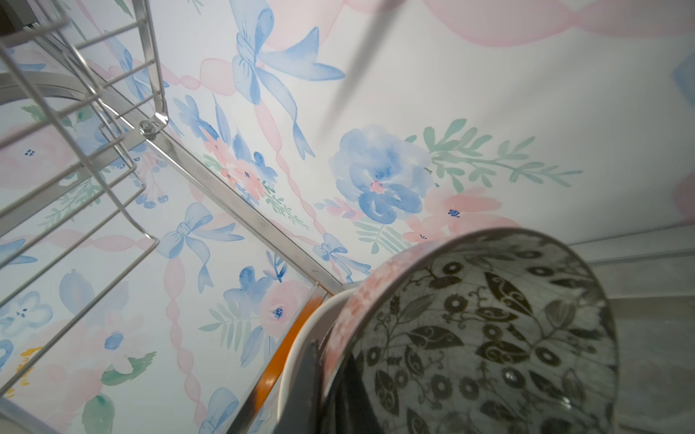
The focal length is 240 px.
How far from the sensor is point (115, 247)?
1.742 ft

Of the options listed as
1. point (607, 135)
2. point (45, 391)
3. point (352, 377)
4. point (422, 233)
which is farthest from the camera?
point (45, 391)

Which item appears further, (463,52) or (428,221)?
(428,221)

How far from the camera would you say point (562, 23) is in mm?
147

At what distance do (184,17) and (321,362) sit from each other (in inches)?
16.86

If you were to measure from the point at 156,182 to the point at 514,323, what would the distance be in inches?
28.37

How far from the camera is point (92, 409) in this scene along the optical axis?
0.449 metres

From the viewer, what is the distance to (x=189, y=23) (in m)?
0.327

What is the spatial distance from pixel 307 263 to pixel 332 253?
0.375m

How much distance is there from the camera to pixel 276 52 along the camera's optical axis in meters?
0.281

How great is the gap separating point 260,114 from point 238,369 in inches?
20.57

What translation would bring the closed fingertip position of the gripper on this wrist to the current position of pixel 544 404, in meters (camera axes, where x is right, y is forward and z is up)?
(0.096, 0.012, -0.026)

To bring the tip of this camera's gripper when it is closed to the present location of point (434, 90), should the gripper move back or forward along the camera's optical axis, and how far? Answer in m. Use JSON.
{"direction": "forward", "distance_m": 0.118}

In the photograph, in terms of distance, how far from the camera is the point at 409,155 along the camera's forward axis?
0.270 metres

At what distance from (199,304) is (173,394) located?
0.168 m

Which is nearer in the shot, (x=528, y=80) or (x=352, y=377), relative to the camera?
(x=352, y=377)

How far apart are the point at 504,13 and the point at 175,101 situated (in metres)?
0.553

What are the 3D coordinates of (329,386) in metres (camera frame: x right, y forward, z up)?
(0.000, 0.069, -0.045)

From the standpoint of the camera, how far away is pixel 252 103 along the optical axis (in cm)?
36.7

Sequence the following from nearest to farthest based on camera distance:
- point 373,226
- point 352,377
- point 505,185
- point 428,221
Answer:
point 352,377 < point 505,185 < point 428,221 < point 373,226

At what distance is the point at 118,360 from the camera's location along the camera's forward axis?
0.482 metres

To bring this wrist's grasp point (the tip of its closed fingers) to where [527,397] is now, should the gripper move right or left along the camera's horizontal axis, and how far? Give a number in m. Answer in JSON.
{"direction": "right", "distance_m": 0.091}

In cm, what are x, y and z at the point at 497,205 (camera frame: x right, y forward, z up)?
(17.3, 24.9, 1.1)

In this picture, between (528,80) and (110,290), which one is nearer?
(528,80)

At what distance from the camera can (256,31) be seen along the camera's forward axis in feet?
0.906

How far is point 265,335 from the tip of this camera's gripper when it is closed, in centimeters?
57.8

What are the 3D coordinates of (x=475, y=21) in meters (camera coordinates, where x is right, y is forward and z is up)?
(0.102, 0.168, 0.127)
